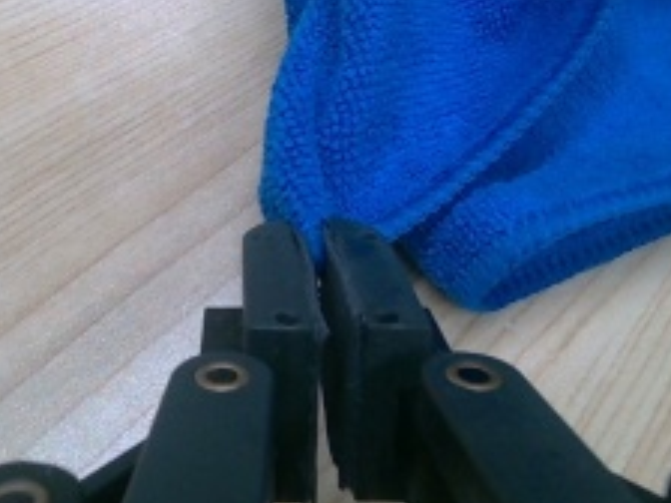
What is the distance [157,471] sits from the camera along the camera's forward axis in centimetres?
5.6

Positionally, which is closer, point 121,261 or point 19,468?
point 19,468

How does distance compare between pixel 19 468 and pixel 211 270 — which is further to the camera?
pixel 211 270

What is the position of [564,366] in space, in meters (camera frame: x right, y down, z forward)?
(0.043, 0.022, 0.132)

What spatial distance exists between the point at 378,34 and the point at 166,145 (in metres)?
0.058

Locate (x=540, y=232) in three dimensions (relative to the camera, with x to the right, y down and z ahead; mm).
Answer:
(30, -3, 103)

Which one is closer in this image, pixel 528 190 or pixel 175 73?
pixel 528 190

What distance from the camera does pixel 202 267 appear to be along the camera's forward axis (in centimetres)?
13.0

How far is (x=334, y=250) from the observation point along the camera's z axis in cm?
9.1

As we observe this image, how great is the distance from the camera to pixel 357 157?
105 mm

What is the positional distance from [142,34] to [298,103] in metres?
0.077

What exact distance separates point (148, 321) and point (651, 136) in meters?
0.106

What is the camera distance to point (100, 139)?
14.1 centimetres

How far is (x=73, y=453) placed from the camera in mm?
110

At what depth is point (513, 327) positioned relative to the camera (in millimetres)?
134

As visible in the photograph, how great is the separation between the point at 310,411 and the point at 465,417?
0.81 inches

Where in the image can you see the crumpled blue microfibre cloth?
[567, 70]

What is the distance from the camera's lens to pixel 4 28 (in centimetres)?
15.2
